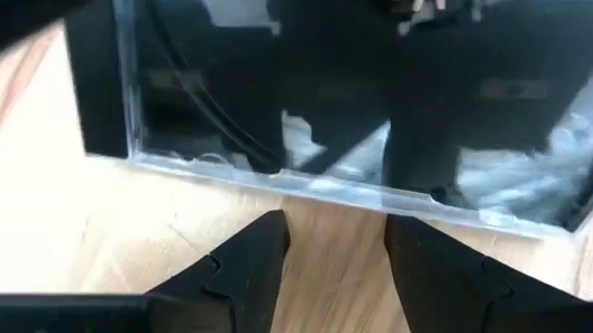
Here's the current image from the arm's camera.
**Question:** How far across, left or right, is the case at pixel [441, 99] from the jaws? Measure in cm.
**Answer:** Best guess: 2.4cm right.

